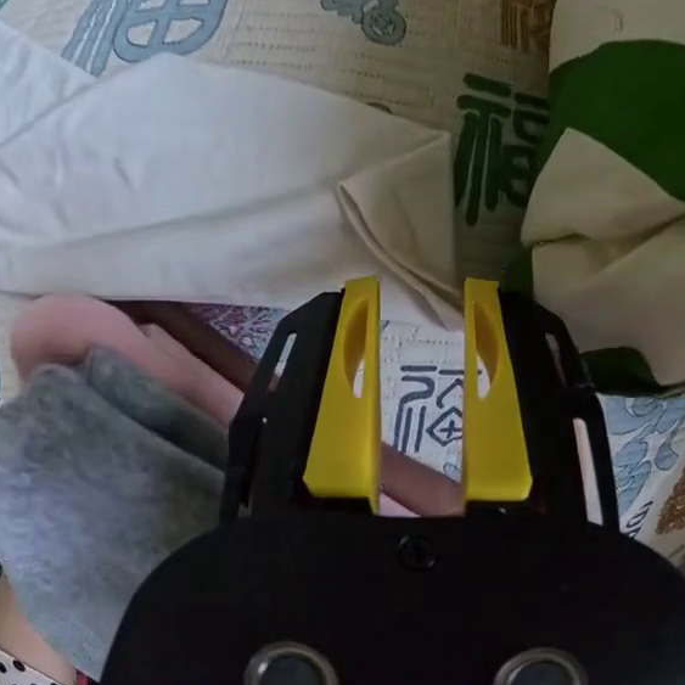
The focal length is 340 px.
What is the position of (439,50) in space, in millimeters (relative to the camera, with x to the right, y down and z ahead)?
(41, -144, 126)

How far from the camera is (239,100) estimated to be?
5.31 inches

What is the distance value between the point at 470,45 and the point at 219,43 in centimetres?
12.9

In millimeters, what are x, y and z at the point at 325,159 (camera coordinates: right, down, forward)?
(-11, -81, 143)

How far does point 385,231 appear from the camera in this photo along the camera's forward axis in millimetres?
150

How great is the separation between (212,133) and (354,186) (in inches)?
2.91

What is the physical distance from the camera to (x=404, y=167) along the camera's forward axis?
14.3 centimetres

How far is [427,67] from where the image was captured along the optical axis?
0.423 ft

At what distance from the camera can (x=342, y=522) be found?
0.06 metres

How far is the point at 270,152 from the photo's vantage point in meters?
0.14

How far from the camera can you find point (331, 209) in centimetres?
14.8

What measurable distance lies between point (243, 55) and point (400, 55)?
77mm

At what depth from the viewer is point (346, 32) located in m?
0.12

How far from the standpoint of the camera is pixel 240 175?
0.14 metres

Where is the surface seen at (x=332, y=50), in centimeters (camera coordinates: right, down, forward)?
(-1.3, -13.6, 12.7)

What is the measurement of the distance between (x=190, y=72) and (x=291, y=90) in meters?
0.06

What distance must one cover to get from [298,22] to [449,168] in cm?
10.7

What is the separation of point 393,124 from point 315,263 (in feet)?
0.25
